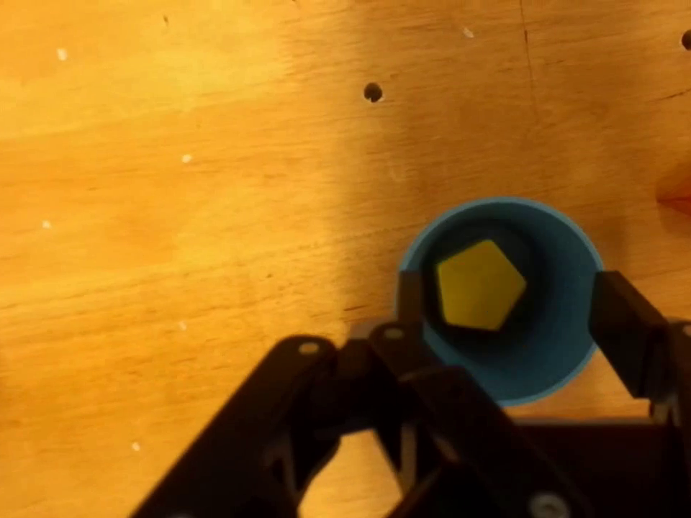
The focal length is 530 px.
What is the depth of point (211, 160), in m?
0.288
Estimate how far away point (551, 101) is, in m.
0.278
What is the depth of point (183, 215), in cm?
29.1
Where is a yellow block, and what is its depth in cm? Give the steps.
Pixel: (479, 286)
Endpoints: (449, 257), (502, 322)
Size in pixels = √((502 - 449)² + (322 - 257)²) = 84 px
Actual size ≈ 3.9 cm
Distance from the camera = focal length · actual size / size in pixels = 530 · 3.9 / 84 = 24.6 cm
